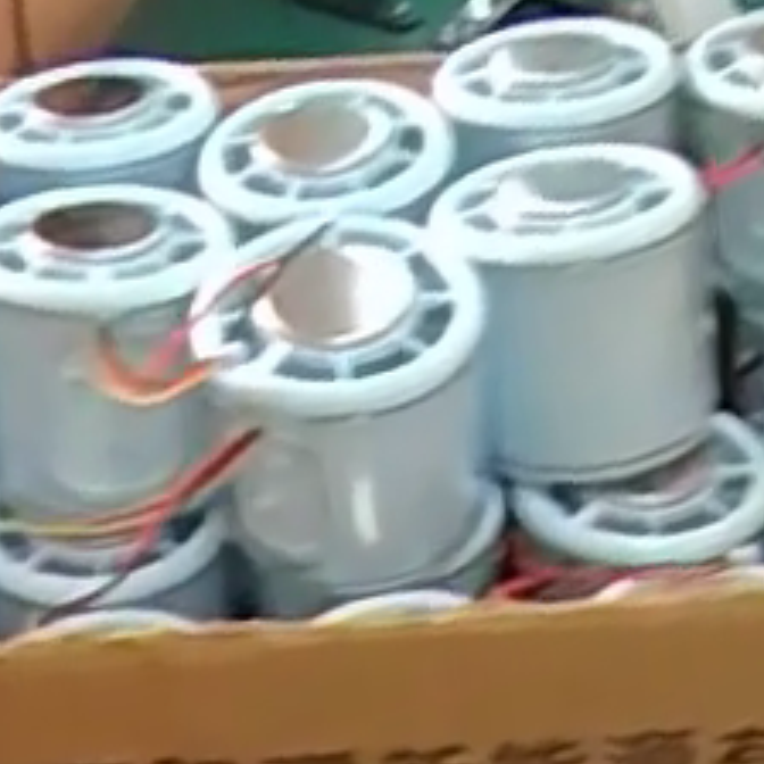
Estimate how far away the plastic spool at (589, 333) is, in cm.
41.7
